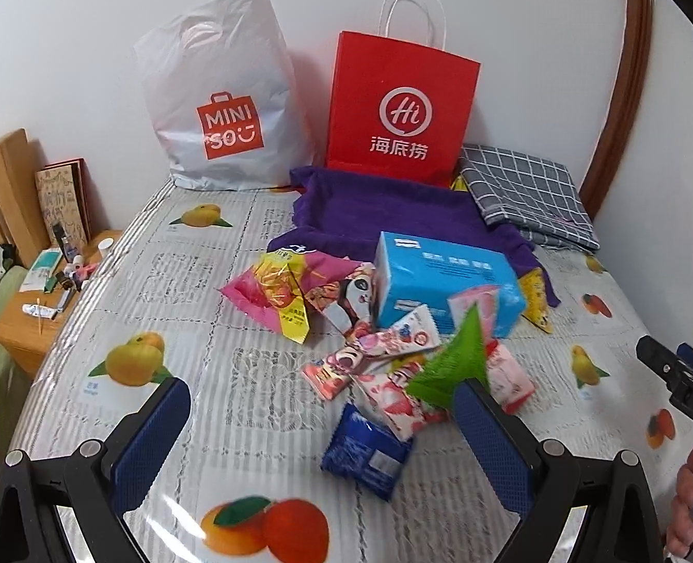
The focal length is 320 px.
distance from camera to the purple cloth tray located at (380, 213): 47.9 cm
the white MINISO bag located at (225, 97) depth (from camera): 37.1 cm
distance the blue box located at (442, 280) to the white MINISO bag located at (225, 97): 37.5 cm
